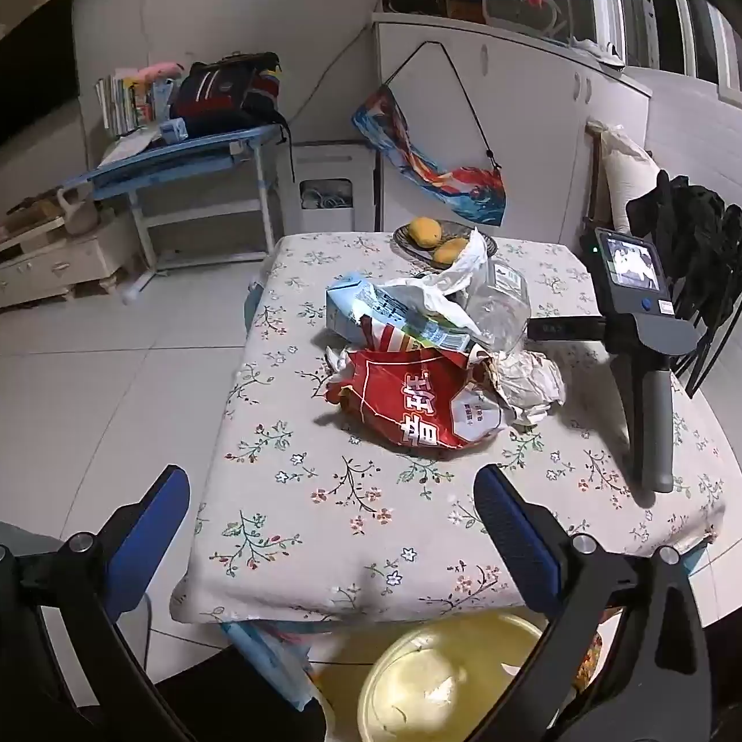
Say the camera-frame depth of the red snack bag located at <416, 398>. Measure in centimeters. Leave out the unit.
25.4
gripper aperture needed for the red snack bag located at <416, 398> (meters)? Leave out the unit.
0.070
